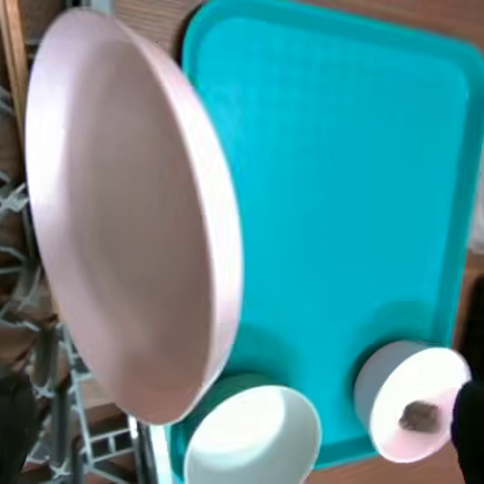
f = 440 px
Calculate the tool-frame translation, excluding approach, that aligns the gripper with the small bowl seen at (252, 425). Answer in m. Right: 0.01 m / down: 0.26 m.
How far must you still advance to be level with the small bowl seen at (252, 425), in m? 0.22 m.
